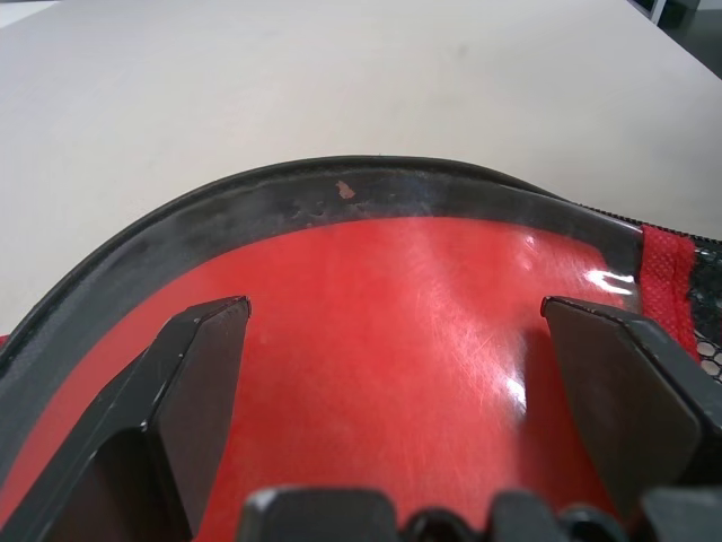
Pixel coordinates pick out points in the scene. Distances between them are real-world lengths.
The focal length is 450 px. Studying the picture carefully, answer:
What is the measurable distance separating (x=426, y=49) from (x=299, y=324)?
0.227 m

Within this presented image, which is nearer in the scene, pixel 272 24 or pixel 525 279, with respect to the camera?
pixel 525 279

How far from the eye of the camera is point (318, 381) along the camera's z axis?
108mm

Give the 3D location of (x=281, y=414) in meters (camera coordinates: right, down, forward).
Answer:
(-0.018, 0.032, 0.101)

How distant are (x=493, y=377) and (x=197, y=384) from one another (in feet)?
0.223

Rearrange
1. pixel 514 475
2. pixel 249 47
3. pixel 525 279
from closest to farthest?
pixel 514 475 → pixel 525 279 → pixel 249 47

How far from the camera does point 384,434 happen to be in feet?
0.327

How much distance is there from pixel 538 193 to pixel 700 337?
5.4 cm

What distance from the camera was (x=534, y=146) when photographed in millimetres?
184

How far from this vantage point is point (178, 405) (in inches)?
2.54

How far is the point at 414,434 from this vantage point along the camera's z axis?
0.100 metres

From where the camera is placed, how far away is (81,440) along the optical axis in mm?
57

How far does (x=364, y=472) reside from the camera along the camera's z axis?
0.307 ft

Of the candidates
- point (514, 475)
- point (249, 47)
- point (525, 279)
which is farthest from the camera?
point (249, 47)

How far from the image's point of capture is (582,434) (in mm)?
87

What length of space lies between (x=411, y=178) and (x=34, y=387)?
0.119m

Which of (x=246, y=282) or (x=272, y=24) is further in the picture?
(x=272, y=24)

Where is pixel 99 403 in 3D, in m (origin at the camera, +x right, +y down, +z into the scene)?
(-0.036, 0.018, 0.062)

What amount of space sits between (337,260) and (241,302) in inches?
1.51

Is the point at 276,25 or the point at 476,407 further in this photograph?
the point at 276,25

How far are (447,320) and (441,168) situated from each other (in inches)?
1.88

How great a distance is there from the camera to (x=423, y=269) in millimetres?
129

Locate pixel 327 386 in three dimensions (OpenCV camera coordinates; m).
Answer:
(-0.008, 0.027, 0.107)
